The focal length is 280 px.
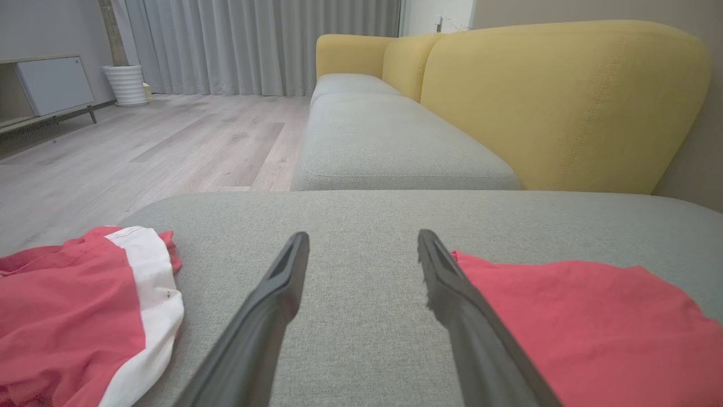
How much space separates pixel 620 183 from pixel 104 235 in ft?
3.172

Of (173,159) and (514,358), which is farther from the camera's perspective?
(173,159)

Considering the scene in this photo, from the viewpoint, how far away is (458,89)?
3.604 ft

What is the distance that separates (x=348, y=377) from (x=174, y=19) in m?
4.172

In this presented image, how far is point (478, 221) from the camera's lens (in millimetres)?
373

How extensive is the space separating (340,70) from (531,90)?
90.48 inches

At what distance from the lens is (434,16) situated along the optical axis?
7.046 feet

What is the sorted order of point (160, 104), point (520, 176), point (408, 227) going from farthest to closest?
point (160, 104), point (520, 176), point (408, 227)

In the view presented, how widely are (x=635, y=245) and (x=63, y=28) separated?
12.089 ft

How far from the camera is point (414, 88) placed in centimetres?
161.5

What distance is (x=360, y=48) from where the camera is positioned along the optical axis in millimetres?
2528

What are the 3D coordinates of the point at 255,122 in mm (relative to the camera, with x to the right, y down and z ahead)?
(-891, -787, 2307)

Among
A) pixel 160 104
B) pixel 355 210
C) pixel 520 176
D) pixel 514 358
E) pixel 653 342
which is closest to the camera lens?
pixel 514 358

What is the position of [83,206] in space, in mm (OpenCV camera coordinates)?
(-1123, -40, 1068)

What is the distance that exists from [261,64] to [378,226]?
3.687 metres

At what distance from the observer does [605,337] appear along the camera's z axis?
0.634ft

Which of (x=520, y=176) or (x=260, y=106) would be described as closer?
(x=520, y=176)

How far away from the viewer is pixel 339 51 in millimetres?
2549

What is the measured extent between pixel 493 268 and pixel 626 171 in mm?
616

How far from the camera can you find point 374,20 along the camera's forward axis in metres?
3.205

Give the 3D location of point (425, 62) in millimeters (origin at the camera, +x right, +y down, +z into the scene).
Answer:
(355, -852, 1516)

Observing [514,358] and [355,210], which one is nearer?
[514,358]

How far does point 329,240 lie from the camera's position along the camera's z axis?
1.080 ft
